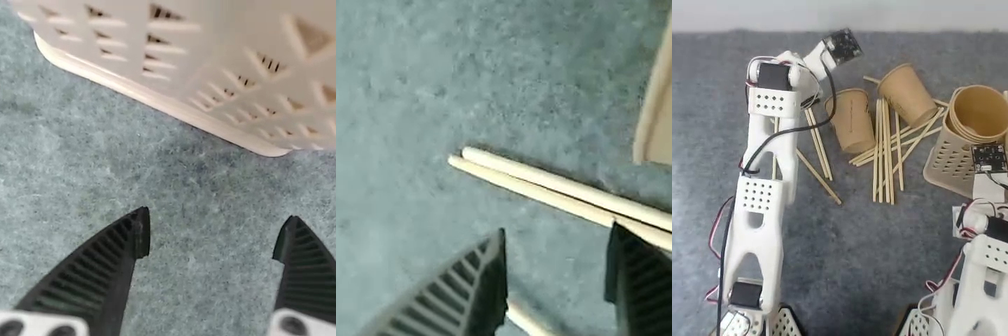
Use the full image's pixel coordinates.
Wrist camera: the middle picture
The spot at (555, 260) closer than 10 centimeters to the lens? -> No.
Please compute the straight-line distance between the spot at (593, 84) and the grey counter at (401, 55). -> 9.2 centimeters.
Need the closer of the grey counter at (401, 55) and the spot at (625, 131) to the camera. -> The spot at (625, 131).
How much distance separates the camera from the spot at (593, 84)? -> 20.6 centimeters.
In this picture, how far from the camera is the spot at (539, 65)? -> 21.7 centimeters.
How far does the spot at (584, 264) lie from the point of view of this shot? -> 20.9 centimeters.
